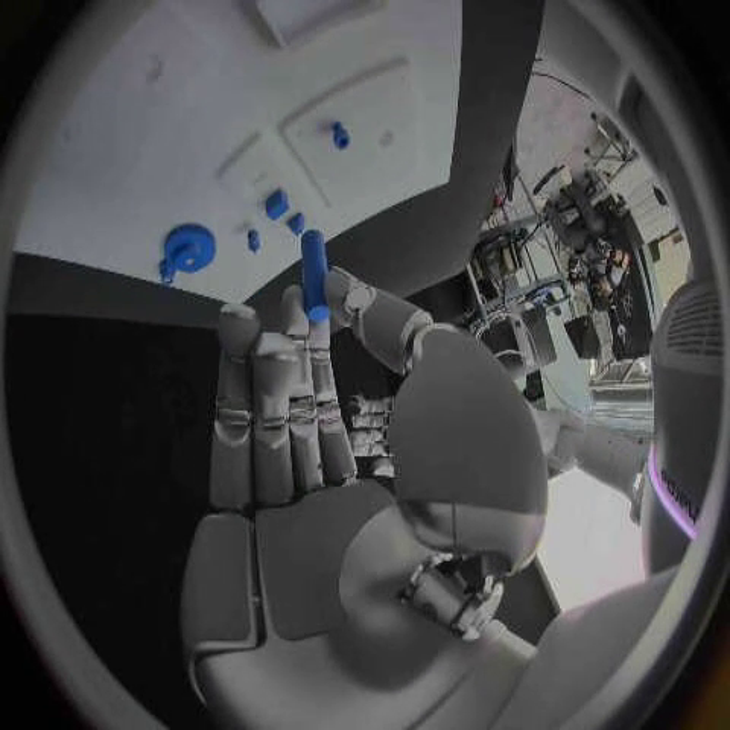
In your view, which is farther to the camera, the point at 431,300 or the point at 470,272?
the point at 431,300

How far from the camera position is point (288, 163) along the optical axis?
0.148 m

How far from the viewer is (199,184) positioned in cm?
12.2

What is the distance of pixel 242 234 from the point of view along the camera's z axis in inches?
7.96

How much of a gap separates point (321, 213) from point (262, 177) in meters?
0.089

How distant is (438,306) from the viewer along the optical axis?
51.68 inches

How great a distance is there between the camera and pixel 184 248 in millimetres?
158

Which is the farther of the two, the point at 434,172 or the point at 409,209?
the point at 409,209

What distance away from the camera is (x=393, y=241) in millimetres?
344

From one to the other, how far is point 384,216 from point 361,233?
0.139 feet

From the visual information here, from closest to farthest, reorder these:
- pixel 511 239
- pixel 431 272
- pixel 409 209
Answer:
pixel 409 209 → pixel 431 272 → pixel 511 239

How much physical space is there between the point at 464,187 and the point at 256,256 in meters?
0.320

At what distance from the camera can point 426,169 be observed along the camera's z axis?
20.0cm

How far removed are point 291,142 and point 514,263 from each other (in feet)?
4.771

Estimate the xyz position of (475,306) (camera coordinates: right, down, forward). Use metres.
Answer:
(0.791, -0.315, 1.238)

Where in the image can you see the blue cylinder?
(315, 280)

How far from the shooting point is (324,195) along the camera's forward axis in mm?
200

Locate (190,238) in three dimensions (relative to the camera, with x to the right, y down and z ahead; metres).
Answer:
(-0.175, -0.106, 0.154)
